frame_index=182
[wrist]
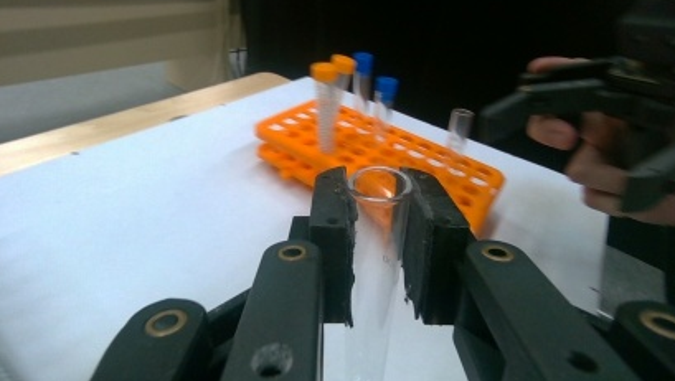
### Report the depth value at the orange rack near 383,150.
37.3 cm

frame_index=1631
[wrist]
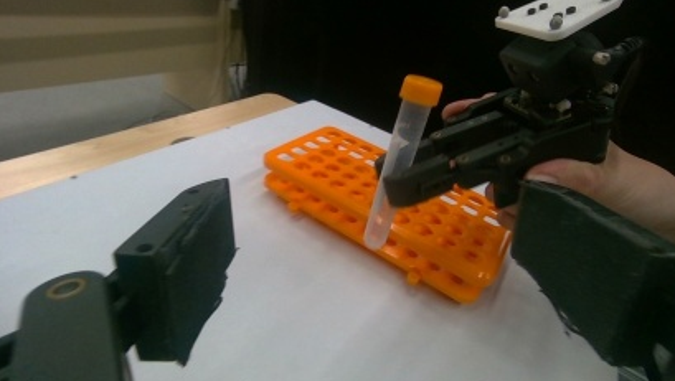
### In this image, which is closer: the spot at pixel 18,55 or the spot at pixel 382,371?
the spot at pixel 382,371

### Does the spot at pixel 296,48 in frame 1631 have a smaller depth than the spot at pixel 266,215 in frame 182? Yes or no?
no

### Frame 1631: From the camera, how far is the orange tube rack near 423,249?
29.8 cm

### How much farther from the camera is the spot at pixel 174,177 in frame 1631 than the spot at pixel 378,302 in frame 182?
29.3 cm

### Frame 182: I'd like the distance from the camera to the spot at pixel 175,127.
44.9 cm

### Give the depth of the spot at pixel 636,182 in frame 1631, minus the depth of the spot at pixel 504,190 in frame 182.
-17.2 cm

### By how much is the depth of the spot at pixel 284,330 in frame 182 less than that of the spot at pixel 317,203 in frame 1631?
31.1 cm

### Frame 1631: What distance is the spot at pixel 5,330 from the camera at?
22.5 cm

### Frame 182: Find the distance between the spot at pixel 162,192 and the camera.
34.7 cm

